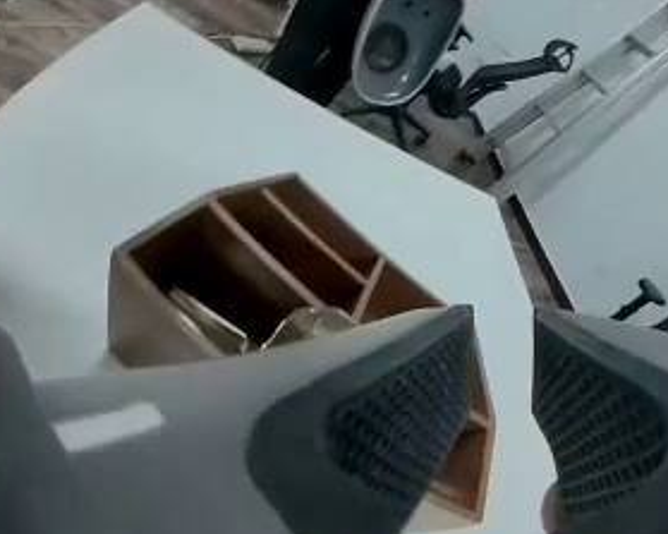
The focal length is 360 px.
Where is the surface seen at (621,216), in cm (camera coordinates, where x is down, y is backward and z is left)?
(-5.6, -49.0, -48.3)

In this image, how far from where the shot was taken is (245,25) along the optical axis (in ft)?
2.783

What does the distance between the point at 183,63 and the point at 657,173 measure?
2.236ft

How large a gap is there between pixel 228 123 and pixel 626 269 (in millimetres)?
605

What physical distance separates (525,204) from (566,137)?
7.59 inches

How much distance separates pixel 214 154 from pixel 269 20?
865 millimetres

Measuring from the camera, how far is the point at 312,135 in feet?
1.044

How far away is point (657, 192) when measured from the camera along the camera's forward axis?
429 mm

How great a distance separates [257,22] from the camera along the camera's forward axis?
0.872m

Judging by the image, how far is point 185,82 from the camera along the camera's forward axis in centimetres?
27.9

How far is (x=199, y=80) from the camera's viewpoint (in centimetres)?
28.7

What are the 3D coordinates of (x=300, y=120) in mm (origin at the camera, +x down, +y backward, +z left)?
(-125, -321, 36)

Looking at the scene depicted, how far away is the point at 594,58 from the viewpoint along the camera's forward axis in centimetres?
49.5

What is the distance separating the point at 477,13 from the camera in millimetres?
666

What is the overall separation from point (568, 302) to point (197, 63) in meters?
0.651

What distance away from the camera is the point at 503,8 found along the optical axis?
2.111 ft

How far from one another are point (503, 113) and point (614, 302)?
489mm

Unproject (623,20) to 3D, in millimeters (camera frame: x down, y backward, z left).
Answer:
(-508, -463, -583)
